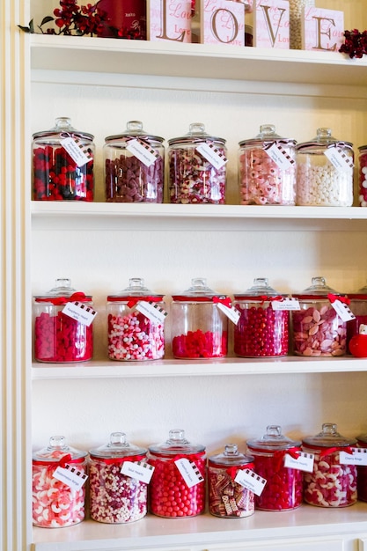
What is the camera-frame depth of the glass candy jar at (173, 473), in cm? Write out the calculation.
Edges: (177, 429), (177, 517)
True span across the line of sight ≈ 22.5 cm
Span in pixels = 517 - 429 = 88 px
Focal length ≈ 720 px
Distance from the camera = focal length * true span / span in pixels = 720 * 22.5 / 88 = 184.1 cm
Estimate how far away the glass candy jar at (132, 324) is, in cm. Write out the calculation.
Edges: (135, 277), (135, 361)
True span across the line of sight ≈ 21.5 cm
Span in pixels = 361 - 277 = 84 px
Distance from the camera = focal length * true span / span in pixels = 720 * 21.5 / 84 = 184.3 cm
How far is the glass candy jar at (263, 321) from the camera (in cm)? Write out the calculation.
Edges: (261, 277), (261, 357)
True span across the line of sight ≈ 21.2 cm
Span in pixels = 357 - 277 = 80 px
Distance from the camera = focal length * true span / span in pixels = 720 * 21.2 / 80 = 190.8 cm
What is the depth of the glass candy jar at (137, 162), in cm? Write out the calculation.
Edges: (134, 121), (134, 203)
True span across the line of sight ≈ 20.7 cm
Span in pixels = 203 - 121 = 82 px
Distance from the camera = focal length * true span / span in pixels = 720 * 20.7 / 82 = 181.8 cm
